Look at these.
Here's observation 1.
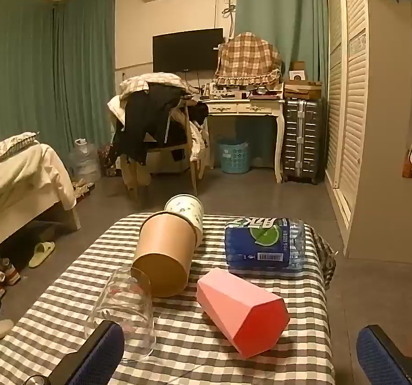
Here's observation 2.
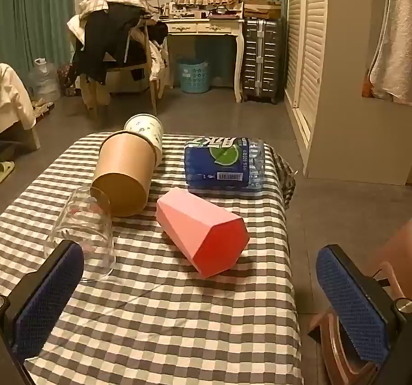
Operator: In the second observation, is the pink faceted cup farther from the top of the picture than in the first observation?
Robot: no
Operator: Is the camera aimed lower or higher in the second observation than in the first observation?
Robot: lower
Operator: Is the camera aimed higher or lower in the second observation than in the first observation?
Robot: lower
